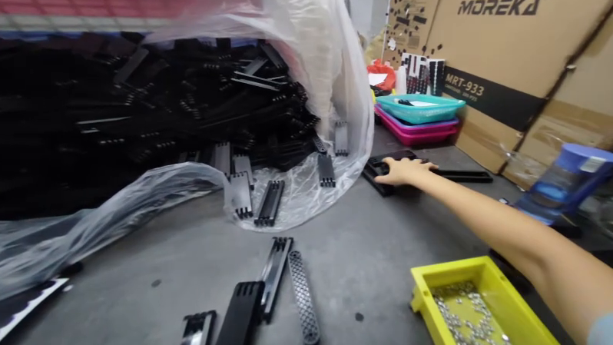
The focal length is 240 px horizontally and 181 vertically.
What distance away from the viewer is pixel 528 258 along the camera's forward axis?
0.259 meters

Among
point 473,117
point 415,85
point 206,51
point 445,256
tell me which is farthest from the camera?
point 415,85

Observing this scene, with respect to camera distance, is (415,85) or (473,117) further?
(415,85)

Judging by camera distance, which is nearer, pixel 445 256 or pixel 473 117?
pixel 445 256

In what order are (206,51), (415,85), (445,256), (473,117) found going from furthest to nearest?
(415,85) → (206,51) → (473,117) → (445,256)

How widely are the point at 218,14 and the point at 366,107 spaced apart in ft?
1.507

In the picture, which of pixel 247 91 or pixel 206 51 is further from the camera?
pixel 206 51

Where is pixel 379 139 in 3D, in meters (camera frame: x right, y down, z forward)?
(0.234, -0.137, 0.747)

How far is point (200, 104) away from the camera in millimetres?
682

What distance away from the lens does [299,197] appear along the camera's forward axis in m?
0.558

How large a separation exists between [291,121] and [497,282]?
0.542m

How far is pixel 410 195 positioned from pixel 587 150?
1.049 ft

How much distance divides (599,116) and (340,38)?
0.514 meters

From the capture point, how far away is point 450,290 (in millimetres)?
370

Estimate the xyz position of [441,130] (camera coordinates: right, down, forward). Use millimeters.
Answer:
(395, -157, 645)

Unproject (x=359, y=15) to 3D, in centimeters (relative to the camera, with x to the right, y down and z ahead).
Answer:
(38.0, -156.3, 155.5)

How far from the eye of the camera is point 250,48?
742 millimetres

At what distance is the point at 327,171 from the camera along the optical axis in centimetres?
61.1

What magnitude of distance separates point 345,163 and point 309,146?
0.126m

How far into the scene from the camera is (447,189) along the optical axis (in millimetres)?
381

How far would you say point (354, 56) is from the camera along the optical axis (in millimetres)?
452

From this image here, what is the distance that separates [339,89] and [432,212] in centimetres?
46.6

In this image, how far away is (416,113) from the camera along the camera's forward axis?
59.3cm
